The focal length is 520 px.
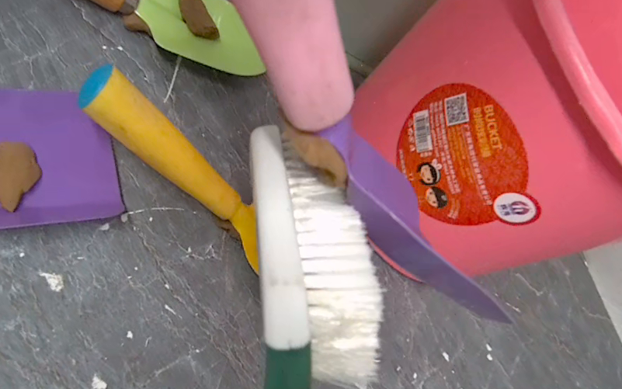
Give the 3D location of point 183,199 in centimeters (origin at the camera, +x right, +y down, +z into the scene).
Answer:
(-7.6, 0.4, 30.3)

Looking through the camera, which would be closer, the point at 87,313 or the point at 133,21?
the point at 87,313

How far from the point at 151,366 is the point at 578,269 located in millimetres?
470

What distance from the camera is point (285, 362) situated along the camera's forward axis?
101 millimetres

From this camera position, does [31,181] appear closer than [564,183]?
Yes

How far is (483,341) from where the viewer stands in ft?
1.39

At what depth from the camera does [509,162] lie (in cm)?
27.7

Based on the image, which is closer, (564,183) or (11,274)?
(11,274)

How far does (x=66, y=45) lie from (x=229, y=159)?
11.1 cm

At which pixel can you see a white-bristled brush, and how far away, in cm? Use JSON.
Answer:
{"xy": [336, 266], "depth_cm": 12.1}

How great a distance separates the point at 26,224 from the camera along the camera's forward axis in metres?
0.23

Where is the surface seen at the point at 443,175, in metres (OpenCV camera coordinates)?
(0.073, -0.008, 0.308)

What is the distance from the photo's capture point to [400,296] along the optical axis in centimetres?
38.5

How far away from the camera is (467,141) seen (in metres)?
0.29

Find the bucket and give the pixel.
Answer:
(595,72)

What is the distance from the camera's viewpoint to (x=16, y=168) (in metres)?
0.24

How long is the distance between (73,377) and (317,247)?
0.17 m

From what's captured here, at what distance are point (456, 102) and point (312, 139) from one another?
18.5cm

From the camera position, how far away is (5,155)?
240 millimetres
